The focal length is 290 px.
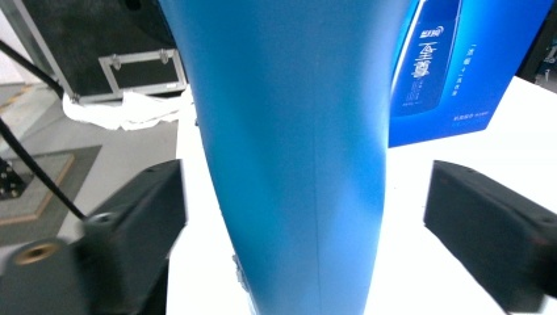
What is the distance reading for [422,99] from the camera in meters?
0.30

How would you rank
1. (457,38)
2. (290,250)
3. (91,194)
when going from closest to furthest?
(290,250) < (457,38) < (91,194)

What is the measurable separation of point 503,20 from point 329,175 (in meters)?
0.30

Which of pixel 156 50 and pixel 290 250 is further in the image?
pixel 156 50

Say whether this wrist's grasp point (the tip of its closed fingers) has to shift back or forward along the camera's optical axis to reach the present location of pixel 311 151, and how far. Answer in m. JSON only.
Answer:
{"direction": "back", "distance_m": 0.044}

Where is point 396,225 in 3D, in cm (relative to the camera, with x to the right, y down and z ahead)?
(10.5, 6.0, 25.2)

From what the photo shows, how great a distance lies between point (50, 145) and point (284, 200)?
6.436ft

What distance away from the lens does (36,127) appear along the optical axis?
1.73 metres

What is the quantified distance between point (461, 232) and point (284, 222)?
0.05m

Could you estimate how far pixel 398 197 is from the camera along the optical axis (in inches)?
10.91

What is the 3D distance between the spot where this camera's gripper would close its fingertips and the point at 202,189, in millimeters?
213

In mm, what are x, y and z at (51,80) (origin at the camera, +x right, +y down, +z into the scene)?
(-1382, -467, 1731)

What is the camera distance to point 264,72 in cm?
5.9

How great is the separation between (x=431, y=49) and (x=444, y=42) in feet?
0.04

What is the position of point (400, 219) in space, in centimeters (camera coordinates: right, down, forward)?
(11.0, 5.7, 25.6)

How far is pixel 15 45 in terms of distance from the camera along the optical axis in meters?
1.88

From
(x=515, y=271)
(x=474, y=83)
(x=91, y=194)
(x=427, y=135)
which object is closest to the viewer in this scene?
(x=515, y=271)

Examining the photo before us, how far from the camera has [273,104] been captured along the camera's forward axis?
0.06m

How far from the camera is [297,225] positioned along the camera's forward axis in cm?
7.9

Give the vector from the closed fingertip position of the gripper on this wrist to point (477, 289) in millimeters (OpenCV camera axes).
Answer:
(135, 89, 92)

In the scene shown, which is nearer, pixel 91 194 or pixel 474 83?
pixel 474 83

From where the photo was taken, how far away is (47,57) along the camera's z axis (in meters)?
1.57

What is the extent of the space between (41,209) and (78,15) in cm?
100.4

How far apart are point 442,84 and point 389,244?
17.6 centimetres

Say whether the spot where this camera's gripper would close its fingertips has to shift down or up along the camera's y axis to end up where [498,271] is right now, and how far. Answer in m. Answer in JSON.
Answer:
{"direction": "down", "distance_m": 0.021}

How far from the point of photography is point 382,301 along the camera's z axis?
0.20 metres

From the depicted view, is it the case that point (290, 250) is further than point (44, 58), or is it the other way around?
point (44, 58)
